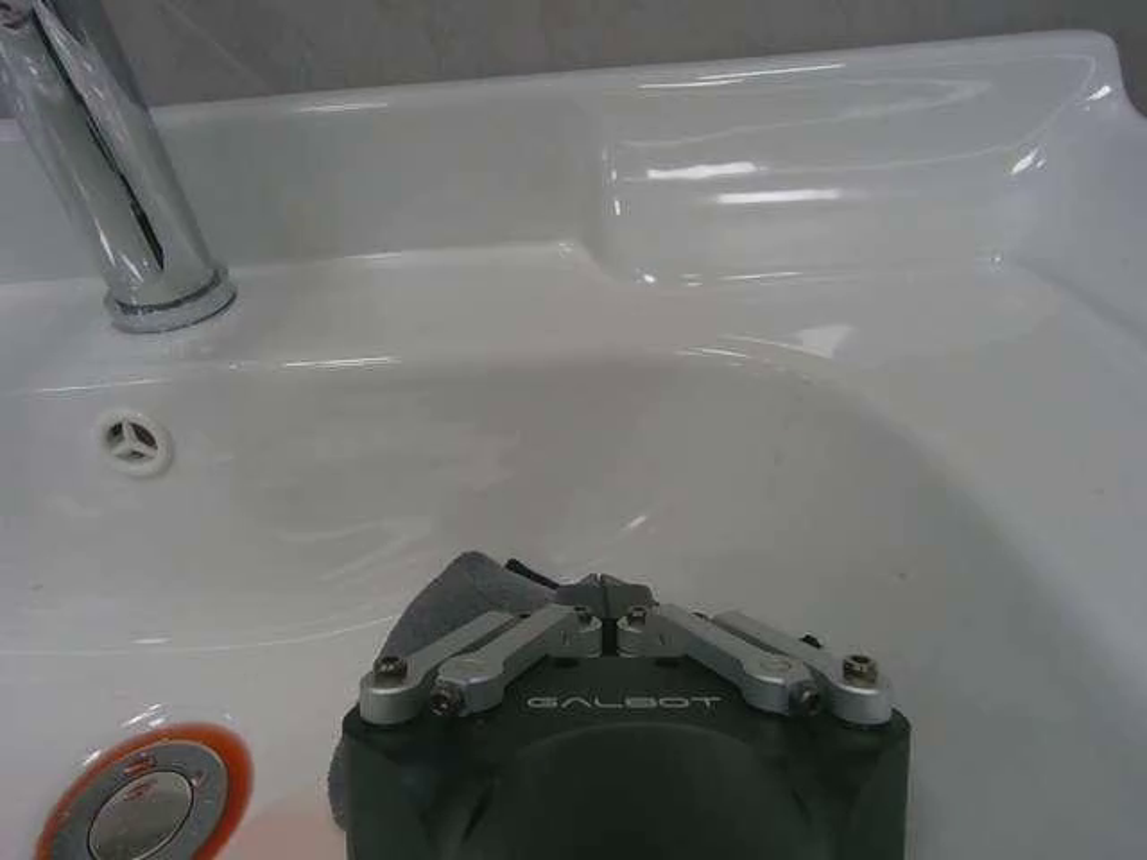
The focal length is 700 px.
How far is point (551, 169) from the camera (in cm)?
30.5
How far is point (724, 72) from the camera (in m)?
0.297
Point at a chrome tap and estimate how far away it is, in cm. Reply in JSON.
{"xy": [108, 180], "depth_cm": 25.4}
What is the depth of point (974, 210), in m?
0.279
